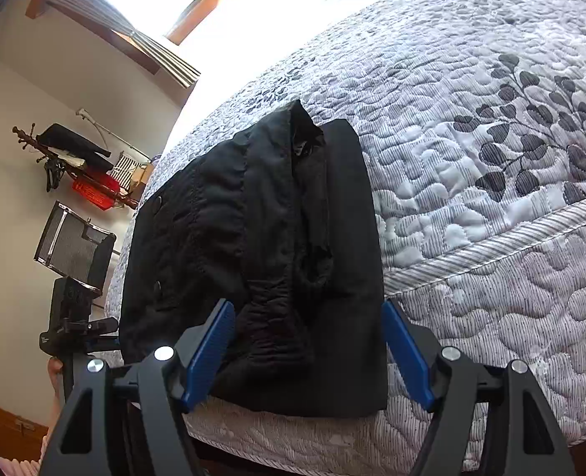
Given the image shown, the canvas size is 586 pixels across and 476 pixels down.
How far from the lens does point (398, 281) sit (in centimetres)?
15.7

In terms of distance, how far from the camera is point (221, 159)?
0.583 ft

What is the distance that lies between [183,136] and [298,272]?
0.860 m

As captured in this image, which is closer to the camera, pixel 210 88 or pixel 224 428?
pixel 224 428

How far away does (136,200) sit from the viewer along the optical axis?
2184mm

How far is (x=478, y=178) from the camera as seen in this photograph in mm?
138

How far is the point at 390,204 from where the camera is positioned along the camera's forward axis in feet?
0.590

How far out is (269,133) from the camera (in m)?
0.159

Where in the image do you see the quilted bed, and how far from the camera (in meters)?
[495, 237], 0.122 meters

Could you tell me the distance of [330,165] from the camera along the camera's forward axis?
0.564ft

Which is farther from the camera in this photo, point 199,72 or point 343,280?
point 199,72

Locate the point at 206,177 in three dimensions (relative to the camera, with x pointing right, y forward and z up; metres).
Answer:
(-0.066, 0.183, 0.045)

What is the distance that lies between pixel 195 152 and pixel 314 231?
533 millimetres

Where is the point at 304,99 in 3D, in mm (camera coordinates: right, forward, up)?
(13, 333, 201)

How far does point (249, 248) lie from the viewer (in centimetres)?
14.8

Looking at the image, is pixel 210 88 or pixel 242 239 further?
pixel 210 88

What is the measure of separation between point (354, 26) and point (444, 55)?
12.41 inches

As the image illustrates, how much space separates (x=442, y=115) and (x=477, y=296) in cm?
14.6
